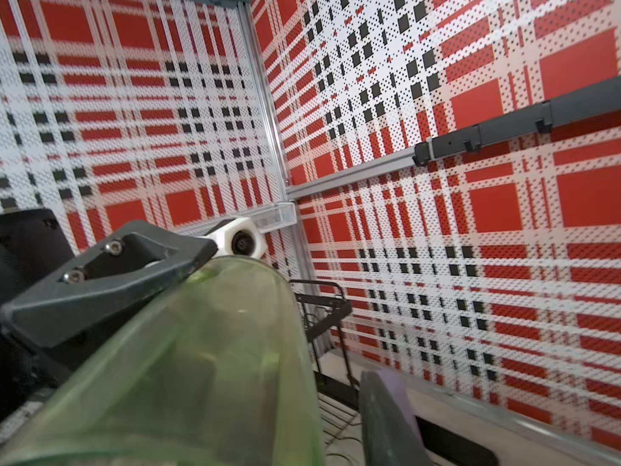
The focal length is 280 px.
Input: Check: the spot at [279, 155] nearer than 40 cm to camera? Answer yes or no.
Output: No
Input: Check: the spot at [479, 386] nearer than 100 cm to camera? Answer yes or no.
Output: Yes
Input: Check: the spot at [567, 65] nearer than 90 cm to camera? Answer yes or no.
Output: Yes
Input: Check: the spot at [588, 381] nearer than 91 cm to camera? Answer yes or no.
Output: Yes
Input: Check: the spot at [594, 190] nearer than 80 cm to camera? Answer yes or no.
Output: Yes
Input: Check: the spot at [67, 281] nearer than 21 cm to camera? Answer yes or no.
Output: Yes
